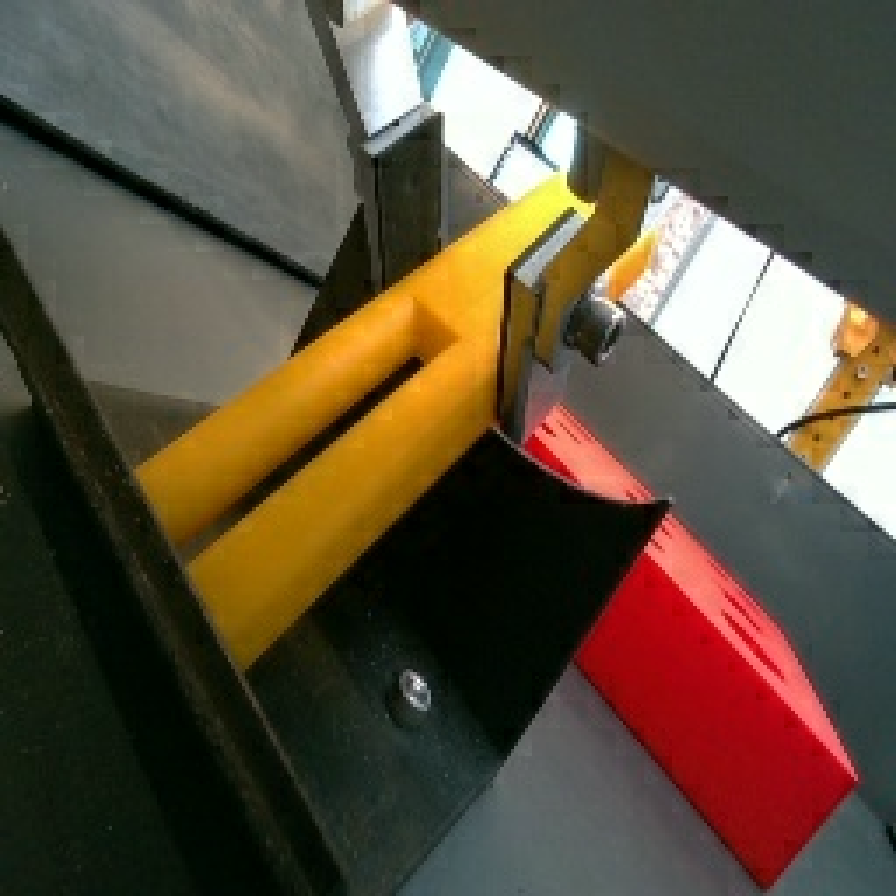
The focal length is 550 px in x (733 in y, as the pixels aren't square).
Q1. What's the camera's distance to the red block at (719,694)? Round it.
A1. I'd estimate 22 centimeters.

